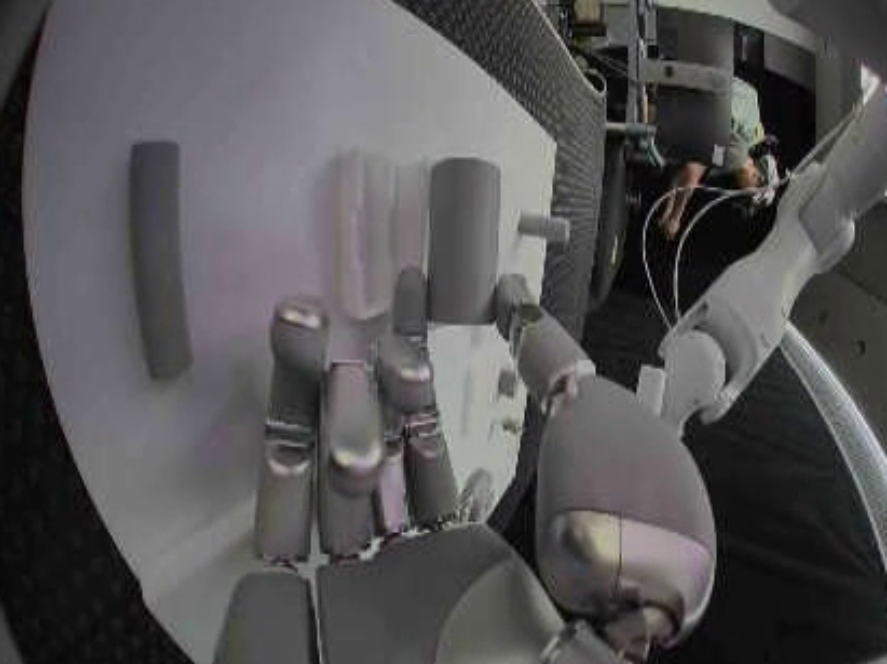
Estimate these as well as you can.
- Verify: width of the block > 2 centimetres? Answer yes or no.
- yes
